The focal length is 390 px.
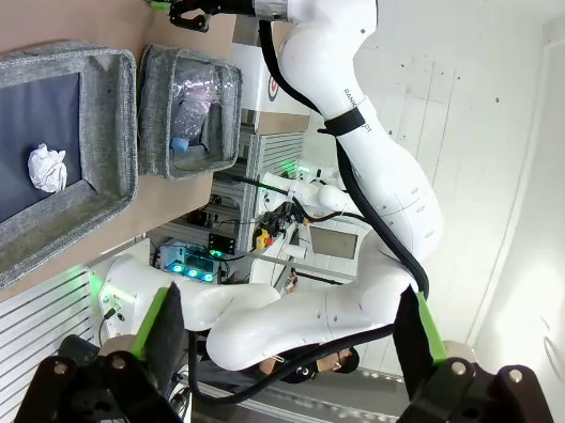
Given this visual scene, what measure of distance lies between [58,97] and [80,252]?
24.0 cm

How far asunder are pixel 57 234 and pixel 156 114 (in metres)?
0.22

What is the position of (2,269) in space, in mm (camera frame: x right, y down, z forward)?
(-293, 63, 331)

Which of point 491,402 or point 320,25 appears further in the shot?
point 320,25

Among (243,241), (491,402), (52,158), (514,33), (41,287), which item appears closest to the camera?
(491,402)

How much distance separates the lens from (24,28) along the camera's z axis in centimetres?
31.5

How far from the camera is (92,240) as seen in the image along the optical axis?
1.802 feet

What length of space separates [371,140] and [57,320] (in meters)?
0.69

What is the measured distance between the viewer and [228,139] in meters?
0.76

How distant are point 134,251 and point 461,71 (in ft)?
11.49

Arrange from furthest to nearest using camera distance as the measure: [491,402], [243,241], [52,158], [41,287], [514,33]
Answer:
1. [514,33]
2. [243,241]
3. [41,287]
4. [52,158]
5. [491,402]

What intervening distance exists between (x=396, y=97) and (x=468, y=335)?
8.599ft

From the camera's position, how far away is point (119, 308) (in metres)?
0.82

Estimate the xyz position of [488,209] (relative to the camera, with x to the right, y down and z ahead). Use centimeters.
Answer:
(201.6, -0.8, 344.1)

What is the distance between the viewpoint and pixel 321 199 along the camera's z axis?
6.124 feet

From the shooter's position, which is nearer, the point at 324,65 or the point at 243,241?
the point at 324,65

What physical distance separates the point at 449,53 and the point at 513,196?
149.3cm

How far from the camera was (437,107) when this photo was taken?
3475mm

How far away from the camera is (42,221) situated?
1.379ft

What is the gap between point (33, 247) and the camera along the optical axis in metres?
0.38

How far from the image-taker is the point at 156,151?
539 millimetres

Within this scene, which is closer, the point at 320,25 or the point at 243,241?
the point at 320,25

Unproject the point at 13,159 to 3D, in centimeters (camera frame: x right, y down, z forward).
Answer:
(-30.3, -5.8, 36.2)
